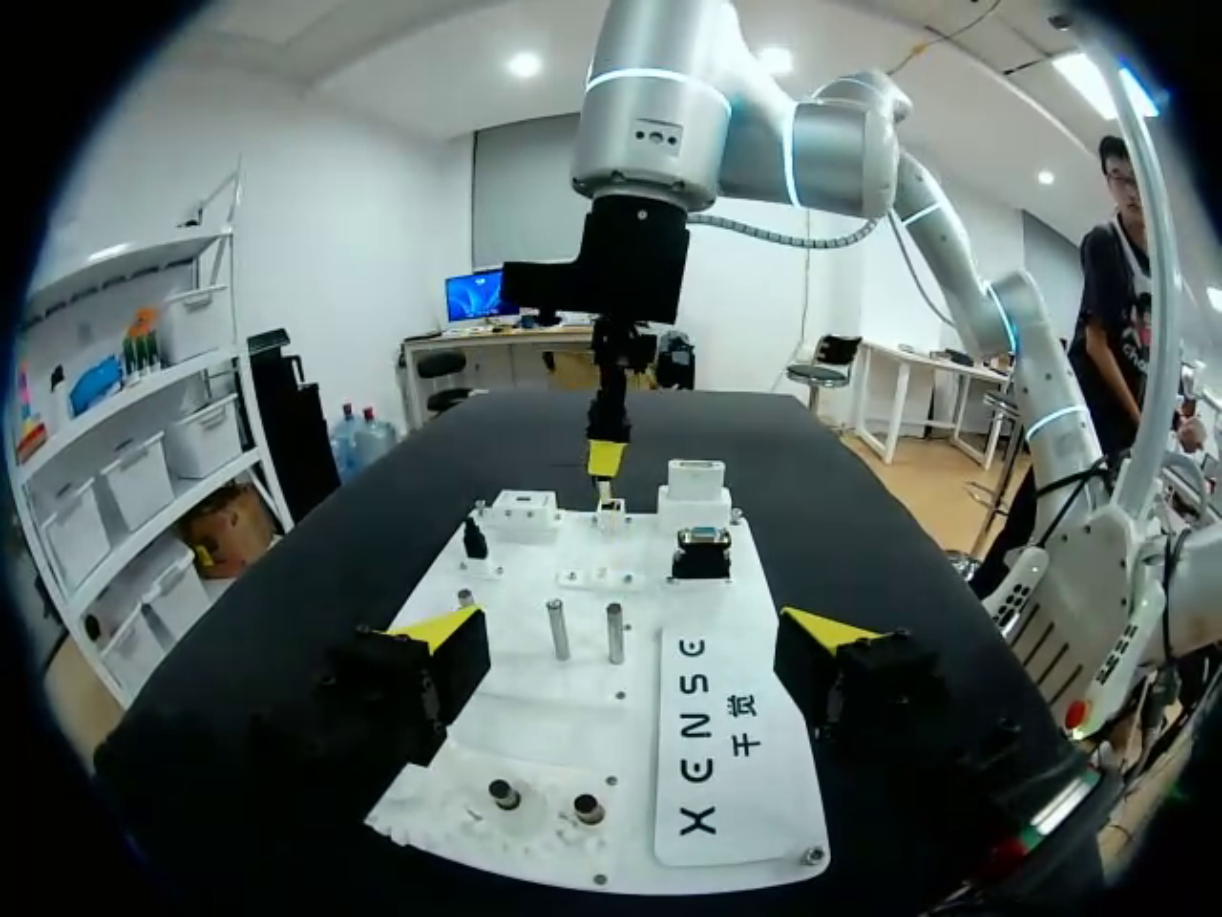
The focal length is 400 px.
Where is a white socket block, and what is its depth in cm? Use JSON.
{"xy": [694, 478], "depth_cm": 31.6}
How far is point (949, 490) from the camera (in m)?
2.033
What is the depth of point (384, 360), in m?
2.259
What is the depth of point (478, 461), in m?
0.488
